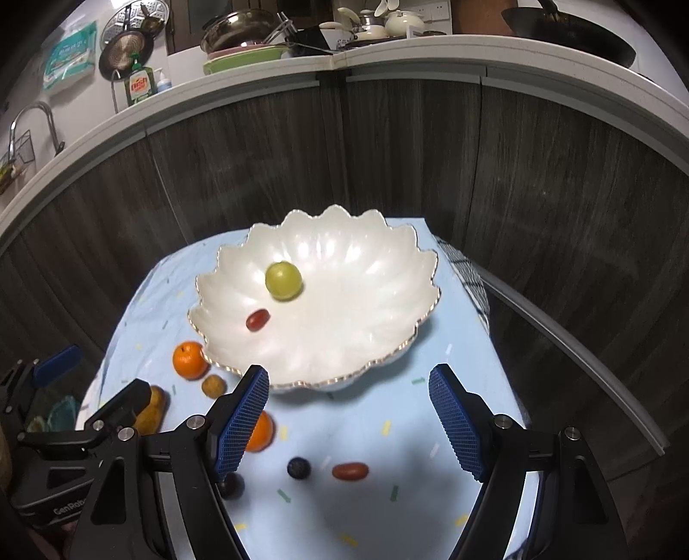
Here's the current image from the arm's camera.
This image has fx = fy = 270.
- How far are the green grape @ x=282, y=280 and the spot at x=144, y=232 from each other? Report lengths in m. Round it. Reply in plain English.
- The Euclidean distance from the green grape @ x=282, y=280 to the spot at x=144, y=232 measures 0.41 meters.
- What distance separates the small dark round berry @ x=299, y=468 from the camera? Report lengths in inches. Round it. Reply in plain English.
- From the lens, the small dark round berry @ x=299, y=468 is about 7 inches away.
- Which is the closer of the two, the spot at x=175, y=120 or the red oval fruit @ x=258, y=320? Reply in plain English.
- Between the spot at x=175, y=120 and the red oval fruit @ x=258, y=320, the one closer to the camera is the red oval fruit @ x=258, y=320.
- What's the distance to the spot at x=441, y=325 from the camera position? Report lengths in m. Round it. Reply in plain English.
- The camera sees the spot at x=441, y=325 at a depth of 0.29 meters.
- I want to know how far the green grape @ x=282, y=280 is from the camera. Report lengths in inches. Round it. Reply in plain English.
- From the lens, the green grape @ x=282, y=280 is about 12 inches away.
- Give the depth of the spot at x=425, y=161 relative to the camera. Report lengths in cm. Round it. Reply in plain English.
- From the viewpoint of this photo, the spot at x=425, y=161 is 42 centimeters away.
